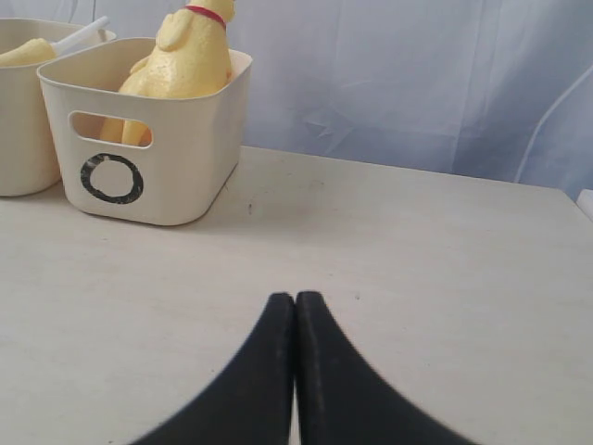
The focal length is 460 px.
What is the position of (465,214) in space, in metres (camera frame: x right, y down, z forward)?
(0.219, 0.015, 0.588)

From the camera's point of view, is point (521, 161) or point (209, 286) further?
point (521, 161)

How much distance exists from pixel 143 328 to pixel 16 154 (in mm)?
256

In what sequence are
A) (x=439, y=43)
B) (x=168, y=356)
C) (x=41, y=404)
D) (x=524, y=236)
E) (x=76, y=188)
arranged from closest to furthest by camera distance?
(x=41, y=404)
(x=168, y=356)
(x=76, y=188)
(x=524, y=236)
(x=439, y=43)

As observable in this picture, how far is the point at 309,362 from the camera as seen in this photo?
8.4cm

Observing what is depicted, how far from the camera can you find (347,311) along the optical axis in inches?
15.93

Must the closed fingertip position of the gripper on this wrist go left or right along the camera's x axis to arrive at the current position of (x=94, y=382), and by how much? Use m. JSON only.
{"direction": "left", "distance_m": 0.137}

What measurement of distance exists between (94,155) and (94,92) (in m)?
0.067

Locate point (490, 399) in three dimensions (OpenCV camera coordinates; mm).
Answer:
(144, 144, 340)

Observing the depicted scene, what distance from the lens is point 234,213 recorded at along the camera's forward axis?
20.69 inches

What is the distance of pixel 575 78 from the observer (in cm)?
69.1

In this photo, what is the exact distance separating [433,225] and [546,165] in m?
0.341

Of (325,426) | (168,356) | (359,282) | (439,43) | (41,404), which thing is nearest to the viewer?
(325,426)

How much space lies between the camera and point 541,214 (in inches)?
24.05

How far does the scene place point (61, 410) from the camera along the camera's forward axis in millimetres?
294

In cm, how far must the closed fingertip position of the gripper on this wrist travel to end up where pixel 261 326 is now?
2.6

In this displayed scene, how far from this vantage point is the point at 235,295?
0.406 metres

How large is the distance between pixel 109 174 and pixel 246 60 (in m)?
0.236

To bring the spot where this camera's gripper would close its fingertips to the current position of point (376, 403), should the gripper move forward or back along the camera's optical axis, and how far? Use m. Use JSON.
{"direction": "back", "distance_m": 0.052}

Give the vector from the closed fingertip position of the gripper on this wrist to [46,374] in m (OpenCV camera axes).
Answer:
(-0.169, 0.085, 0.196)

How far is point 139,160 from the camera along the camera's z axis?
43.9 centimetres

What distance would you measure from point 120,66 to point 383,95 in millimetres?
398

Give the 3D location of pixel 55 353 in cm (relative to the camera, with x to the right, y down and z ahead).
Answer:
(-17.3, 10.8, 33.2)

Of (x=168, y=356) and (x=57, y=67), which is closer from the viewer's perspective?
(x=168, y=356)

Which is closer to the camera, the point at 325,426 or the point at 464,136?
the point at 325,426

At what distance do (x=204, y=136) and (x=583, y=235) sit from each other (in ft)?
1.562

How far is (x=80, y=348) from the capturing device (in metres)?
0.338
